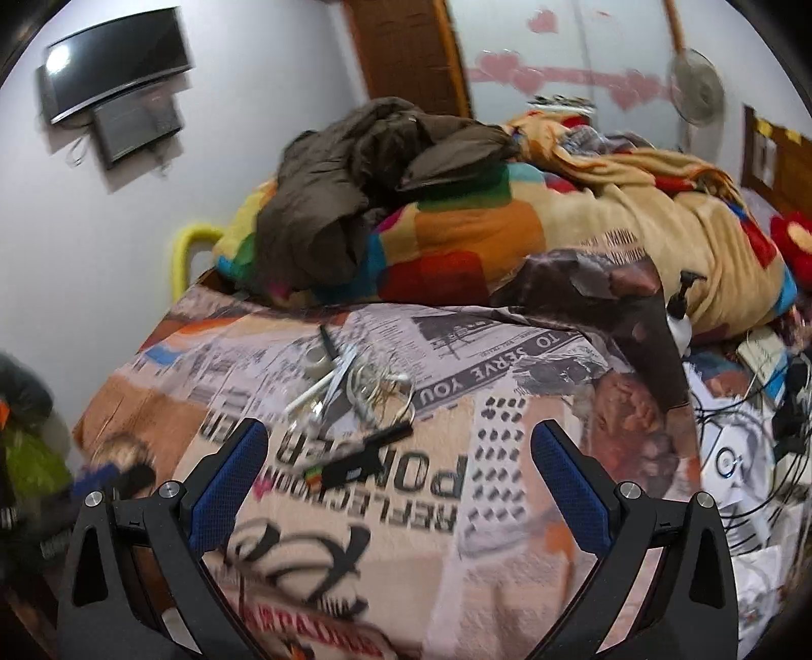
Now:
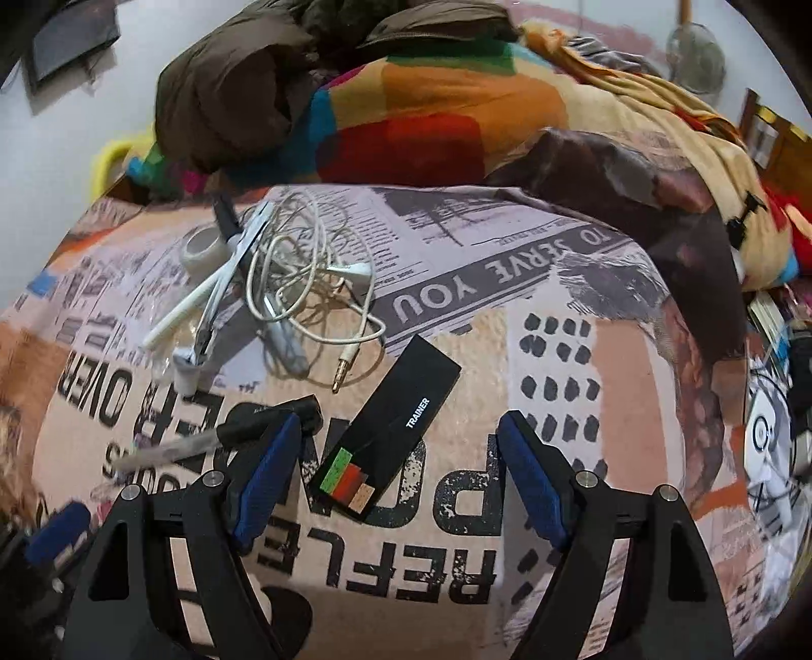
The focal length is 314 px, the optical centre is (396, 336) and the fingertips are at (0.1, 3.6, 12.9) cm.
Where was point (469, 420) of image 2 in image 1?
[450, 448]
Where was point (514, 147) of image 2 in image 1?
[505, 274]
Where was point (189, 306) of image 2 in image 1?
[312, 393]
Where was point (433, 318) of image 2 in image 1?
[439, 401]
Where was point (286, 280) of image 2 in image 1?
[367, 383]
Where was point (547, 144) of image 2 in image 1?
[528, 269]
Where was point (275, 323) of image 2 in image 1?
[361, 404]
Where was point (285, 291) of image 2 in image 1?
[366, 389]
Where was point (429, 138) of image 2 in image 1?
[448, 272]
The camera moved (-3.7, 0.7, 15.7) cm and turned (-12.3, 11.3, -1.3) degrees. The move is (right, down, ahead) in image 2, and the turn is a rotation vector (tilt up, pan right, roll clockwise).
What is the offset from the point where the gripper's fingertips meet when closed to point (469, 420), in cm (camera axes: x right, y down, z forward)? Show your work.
Same point in image 1: (450, 448)
Lens distortion: small
Without the rotation = (450, 448) rotated by (12.3, -11.3, 1.3) degrees = (385, 376)
Disparity in x = 385 - 469 = -84 px
Pixels from centre = 385 - 396 = -11 px
Depth = (focal length * move right - pixels from centre * move ahead) / disparity = (314 * (-3.7) - (-11) * 15.7) / (-84) = (-1161.8 - (-172.7)) / (-84) = -989.1 / (-84) = 11.8 cm
Right of the camera: about 2.9 cm
Down from the camera: about 3.3 cm
Offset = (right, down, depth) - fingertips = (2.9, 3.3, 11.8) - (0.1, 3.6, 12.9) = (2.8, -0.3, -1.1) cm
Between the fingers? maybe
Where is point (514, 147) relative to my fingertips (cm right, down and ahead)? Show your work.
Same point in image 1: (505, 274)
Lens distortion: too large to triangulate
Depth: about 23.4 cm
Right of the camera: about 10.7 cm
Down from the camera: about -17.2 cm
Offset = (right, down, depth) - fingertips = (10.7, -17.2, 23.4) - (0.1, 3.6, 12.9) = (10.6, -20.8, 10.5) cm
Between the fingers? no
